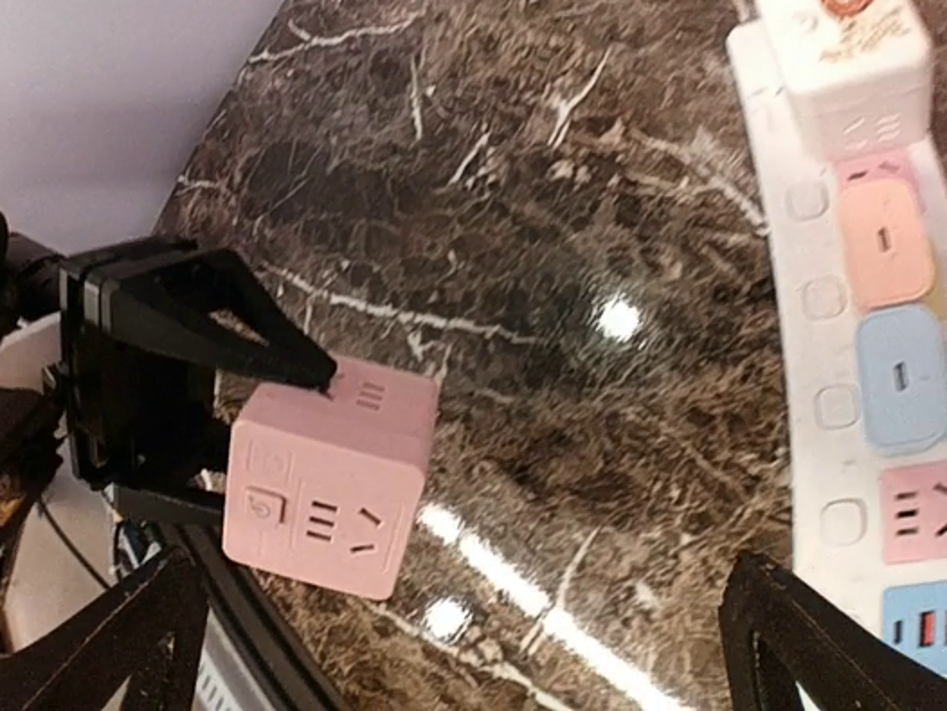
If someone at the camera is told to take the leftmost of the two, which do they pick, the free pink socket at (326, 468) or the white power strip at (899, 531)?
The free pink socket

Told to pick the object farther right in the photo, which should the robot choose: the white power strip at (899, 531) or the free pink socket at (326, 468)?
The white power strip

